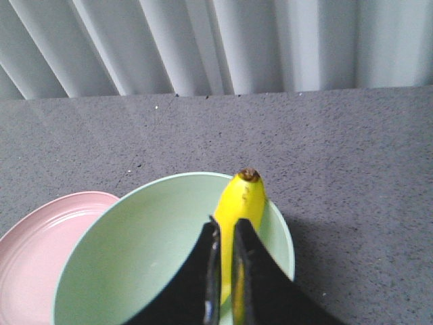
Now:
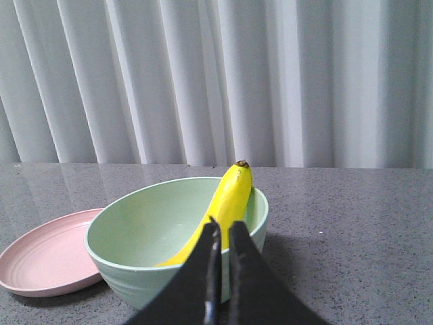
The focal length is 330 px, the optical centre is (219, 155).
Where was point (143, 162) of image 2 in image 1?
[121, 94]
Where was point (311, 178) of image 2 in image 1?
[330, 110]
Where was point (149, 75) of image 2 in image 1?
out of view
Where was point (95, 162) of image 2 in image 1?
[65, 96]
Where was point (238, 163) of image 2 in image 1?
[244, 175]
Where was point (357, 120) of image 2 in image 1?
[394, 24]
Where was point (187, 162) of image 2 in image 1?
[175, 91]
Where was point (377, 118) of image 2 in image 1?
[423, 21]
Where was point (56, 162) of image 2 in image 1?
[21, 98]
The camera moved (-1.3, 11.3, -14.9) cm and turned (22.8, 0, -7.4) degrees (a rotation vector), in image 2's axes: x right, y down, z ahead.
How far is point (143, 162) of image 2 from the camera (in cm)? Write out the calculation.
Same point in image 1: (121, 94)
Lens distortion: small
With the camera's turn undone = (121, 94) rotated by (-22.8, 0, 7.4) degrees = (121, 214)
Shift in y = 214 - 162 = 52 px
Pixels from centre = 214 - 155 = 59 px
Depth = (focal length * move down - pixels from centre * move ahead) / shift = (330 * 11.3 - 59 * (-14.9)) / 52 = (3729 - (-879.1)) / 52 = 4608.1 / 52 = 88.6 cm
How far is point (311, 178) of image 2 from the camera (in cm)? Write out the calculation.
Same point in image 1: (330, 110)
Lens distortion: small
With the camera's turn undone = (330, 110) rotated by (-22.8, 0, 7.4) degrees = (330, 259)
Shift in y = 259 - 178 = 81 px
Pixels from centre = 259 - 155 = 104 px
Depth = (focal length * move down - pixels from centre * move ahead) / shift = (330 * 11.3 - 104 * (-14.9)) / 81 = (3729 - (-1549.6)) / 81 = 5278.6 / 81 = 65.2 cm
